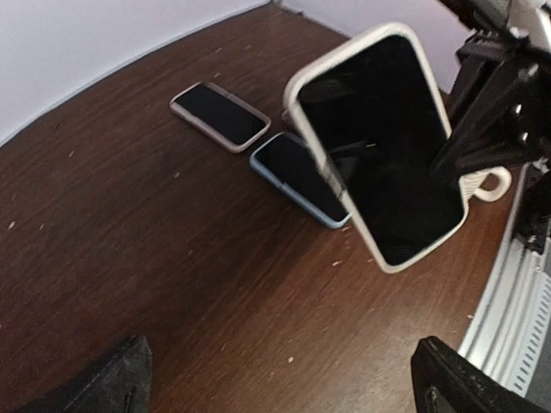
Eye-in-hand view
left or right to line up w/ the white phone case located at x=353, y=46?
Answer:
right
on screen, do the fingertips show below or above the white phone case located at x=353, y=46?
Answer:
below
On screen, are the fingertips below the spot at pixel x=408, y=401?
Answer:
no
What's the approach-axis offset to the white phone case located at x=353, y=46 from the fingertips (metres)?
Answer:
~0.095 m
